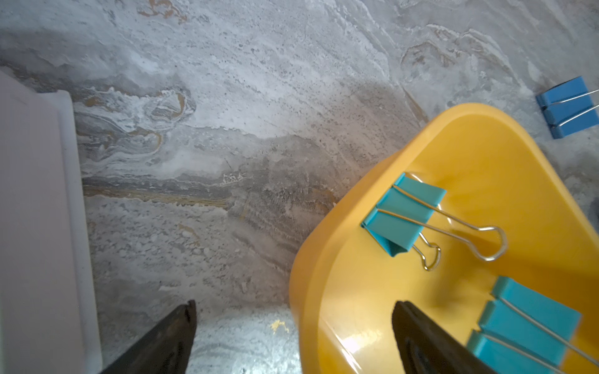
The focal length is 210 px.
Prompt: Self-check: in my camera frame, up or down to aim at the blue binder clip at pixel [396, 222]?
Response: up

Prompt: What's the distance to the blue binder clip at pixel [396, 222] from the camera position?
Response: 13.2 centimeters

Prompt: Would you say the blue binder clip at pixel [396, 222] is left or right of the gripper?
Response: right

